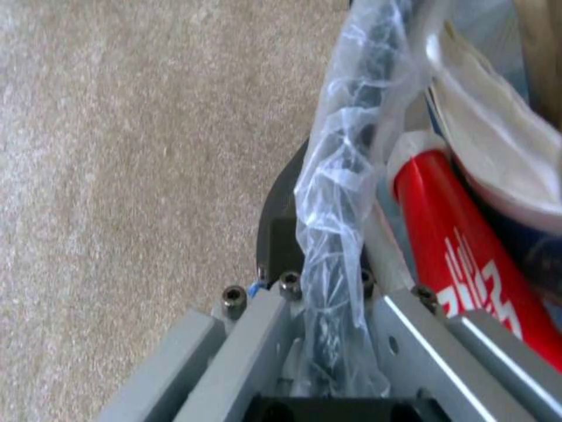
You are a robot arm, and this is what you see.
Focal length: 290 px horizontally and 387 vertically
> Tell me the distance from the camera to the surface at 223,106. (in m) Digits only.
0.389
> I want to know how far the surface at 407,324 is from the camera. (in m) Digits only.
0.082
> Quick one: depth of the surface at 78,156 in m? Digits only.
0.370
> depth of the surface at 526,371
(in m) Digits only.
0.069
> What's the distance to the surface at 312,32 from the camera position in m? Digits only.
0.409
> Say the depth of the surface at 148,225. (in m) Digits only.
0.365
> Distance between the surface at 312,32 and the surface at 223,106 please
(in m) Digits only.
0.152
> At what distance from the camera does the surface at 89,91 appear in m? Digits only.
0.380
